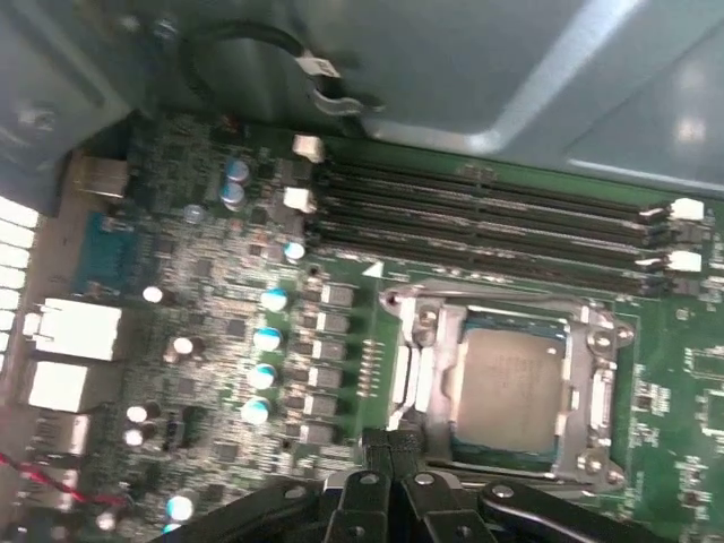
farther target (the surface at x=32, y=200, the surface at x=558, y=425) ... The surface at x=558, y=425.
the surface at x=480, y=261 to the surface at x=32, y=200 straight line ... 15.6 cm.
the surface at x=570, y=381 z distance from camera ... 17.2 cm.
